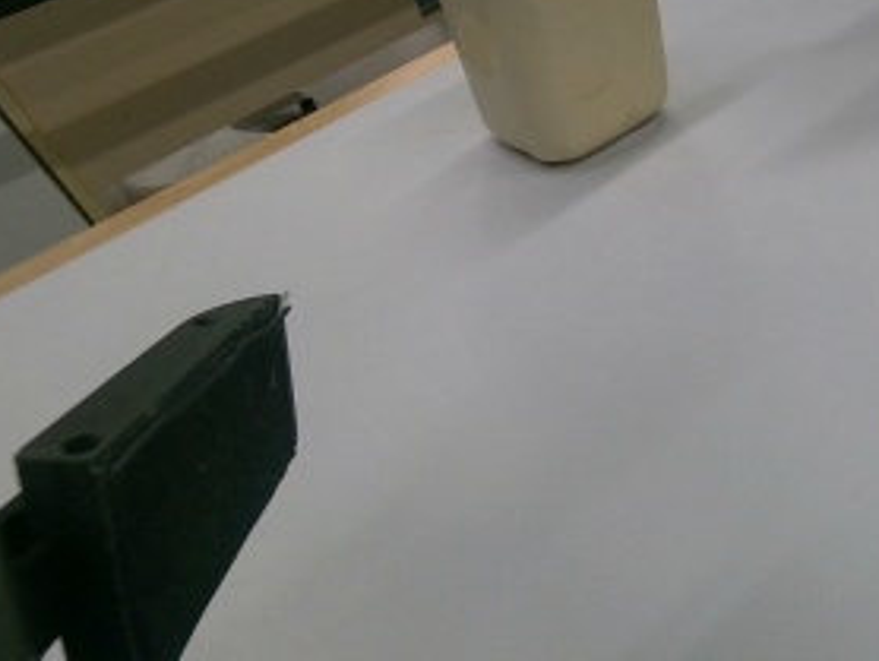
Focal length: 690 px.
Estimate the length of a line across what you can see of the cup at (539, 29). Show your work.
Real size ≈ 9.1 cm
Edges: (457, 40), (655, 14)
Size in pixels = √((655 - 457)² + (40 - 14)²) = 200 px
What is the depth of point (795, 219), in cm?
26.0
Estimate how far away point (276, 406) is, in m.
0.089
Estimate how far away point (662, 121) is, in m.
0.344
